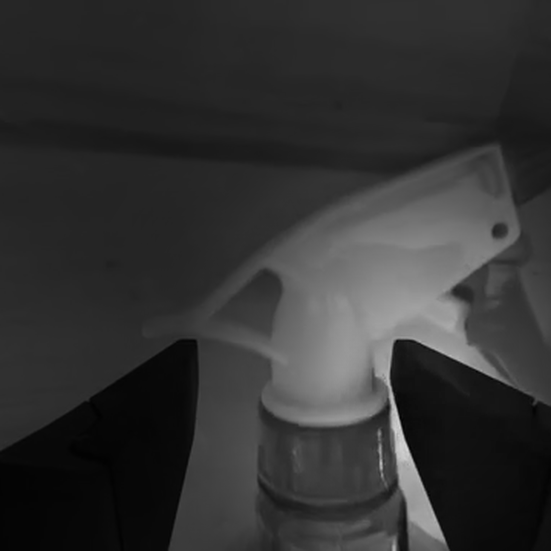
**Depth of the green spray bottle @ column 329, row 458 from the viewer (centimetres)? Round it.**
That's 10 centimetres.

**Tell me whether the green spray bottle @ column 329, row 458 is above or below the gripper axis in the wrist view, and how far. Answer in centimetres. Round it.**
It's 1 centimetre down.

